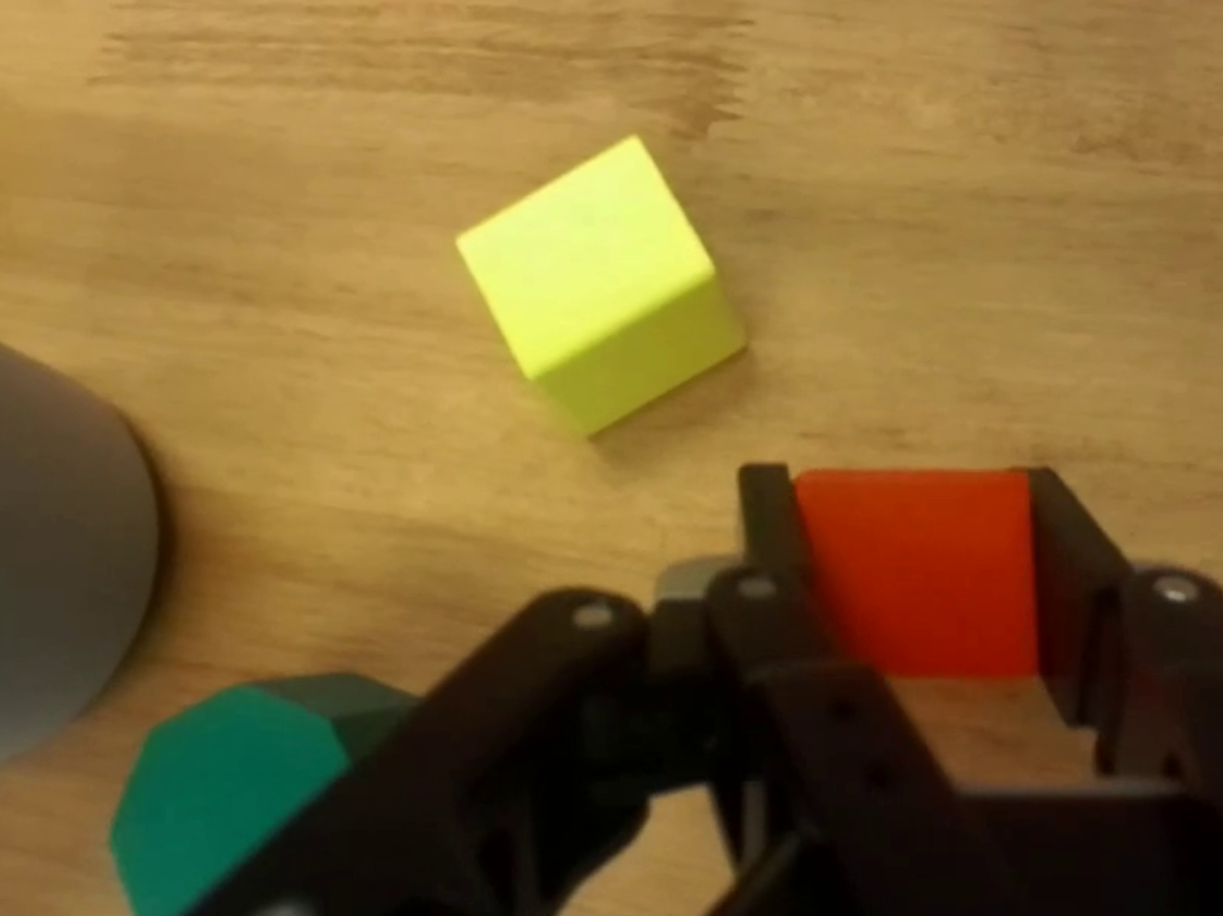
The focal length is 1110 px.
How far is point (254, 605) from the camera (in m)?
0.20
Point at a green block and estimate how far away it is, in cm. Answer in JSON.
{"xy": [239, 759], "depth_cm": 15.5}
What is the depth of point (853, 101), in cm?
20.3
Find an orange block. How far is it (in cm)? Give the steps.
Position in the image: (915, 533)
Edge pixels: (916, 471), (916, 675)
Apparent size = 675 − 471 = 204 px
Physical size ≈ 2.8 cm
Depth = focal length × physical size / apparent size = 1110 × 2.8 / 204 = 15.2 cm
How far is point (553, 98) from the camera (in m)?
0.21
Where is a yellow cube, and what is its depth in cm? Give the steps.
Position in the image: (588, 261)
Edge pixels: (543, 189), (662, 394)
Apparent size = √((662 − 543)² + (394 − 189)²) = 237 px
Physical size ≈ 4.0 cm
Depth = focal length × physical size / apparent size = 1110 × 4.0 / 237 = 18.7 cm
